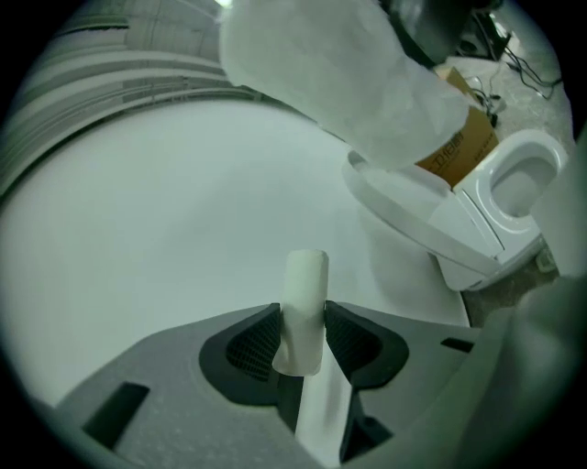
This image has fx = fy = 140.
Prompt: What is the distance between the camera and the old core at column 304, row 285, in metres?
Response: About 0.115 metres.

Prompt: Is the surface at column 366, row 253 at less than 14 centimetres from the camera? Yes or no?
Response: no

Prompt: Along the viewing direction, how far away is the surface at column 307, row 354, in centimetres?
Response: That's 9.9 centimetres.

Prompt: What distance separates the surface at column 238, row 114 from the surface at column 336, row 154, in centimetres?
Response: Straight line: 84.6 centimetres.

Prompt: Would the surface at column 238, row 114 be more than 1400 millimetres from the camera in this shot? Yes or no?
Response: no

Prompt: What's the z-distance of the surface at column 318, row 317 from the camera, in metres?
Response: It's roughly 0.106 metres from the lens.

